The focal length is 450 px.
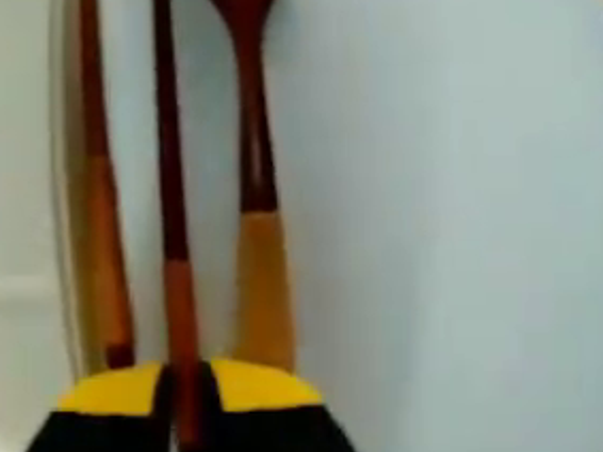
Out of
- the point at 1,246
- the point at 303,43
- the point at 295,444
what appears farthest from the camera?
the point at 303,43

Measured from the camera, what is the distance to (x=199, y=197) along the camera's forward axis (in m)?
0.126

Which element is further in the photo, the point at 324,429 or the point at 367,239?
the point at 367,239

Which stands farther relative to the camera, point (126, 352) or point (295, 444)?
point (126, 352)

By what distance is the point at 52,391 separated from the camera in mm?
113

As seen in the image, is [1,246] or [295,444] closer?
[295,444]

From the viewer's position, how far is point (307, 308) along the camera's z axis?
5.09 inches

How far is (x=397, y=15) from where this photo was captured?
0.142 meters

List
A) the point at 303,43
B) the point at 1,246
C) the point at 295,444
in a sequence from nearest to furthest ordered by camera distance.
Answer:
the point at 295,444, the point at 1,246, the point at 303,43

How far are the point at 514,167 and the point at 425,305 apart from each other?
2.27 inches

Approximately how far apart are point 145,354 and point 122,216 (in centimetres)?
4.2

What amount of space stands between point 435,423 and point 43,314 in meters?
0.129

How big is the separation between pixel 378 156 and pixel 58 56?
4.22 inches

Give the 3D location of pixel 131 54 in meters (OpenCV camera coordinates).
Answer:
(-0.052, -0.054, 0.125)

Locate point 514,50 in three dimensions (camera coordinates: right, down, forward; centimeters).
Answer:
(8.7, -6.2, 15.0)

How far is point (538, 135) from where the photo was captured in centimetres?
14.8

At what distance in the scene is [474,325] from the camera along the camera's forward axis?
13.8cm

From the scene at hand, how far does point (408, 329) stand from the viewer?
134 mm

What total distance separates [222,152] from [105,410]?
79 mm

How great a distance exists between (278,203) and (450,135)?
0.209 ft

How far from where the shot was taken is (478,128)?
5.65 inches

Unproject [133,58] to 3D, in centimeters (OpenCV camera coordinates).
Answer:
(-5.2, -5.2, 12.5)

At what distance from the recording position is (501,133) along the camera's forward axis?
145mm
